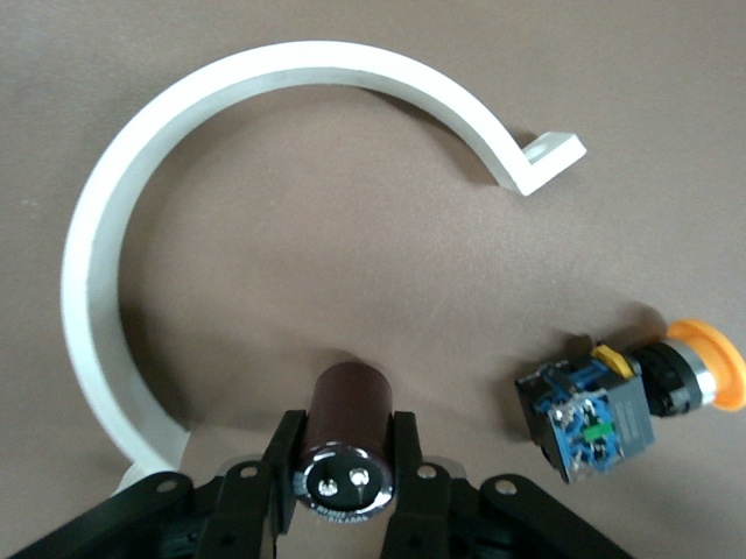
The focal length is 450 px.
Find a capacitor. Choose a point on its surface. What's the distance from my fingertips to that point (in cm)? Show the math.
Where the fingertips would meet: at (348, 455), depth ≈ 16.4 cm
Capacitor: at (343, 480), depth ≈ 13.0 cm
Forward = object depth − fingertip depth = 13.0 − 16.4 = -3.4 cm
Right of the fingertips ≈ 0.1 cm
Down from the fingertips ≈ -0.6 cm
Straight-line distance = √(forward² + right² + down²) = √((-3.4)² + 0.1² + (-0.6)²) = 3.5 cm
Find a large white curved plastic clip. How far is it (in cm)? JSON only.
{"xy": [152, 439], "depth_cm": 14.5}
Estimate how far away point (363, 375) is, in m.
0.17
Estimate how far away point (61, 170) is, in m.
0.14
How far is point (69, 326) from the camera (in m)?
0.13
